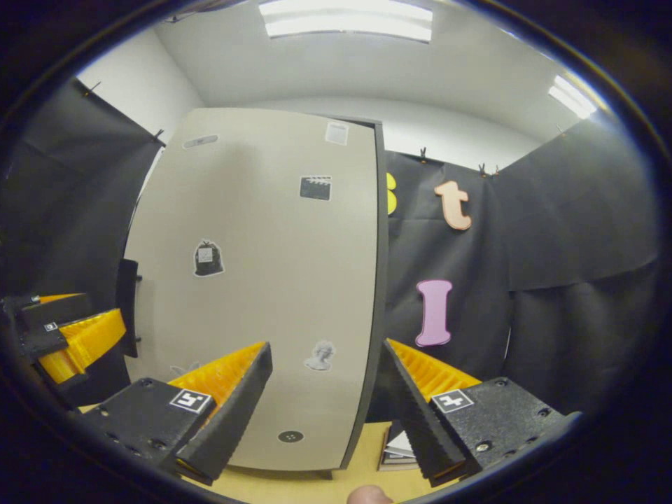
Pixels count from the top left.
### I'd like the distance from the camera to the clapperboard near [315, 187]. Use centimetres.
about 32.5 centimetres

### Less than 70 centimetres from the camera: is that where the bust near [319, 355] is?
yes

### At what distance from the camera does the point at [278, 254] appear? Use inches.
about 11.3 inches

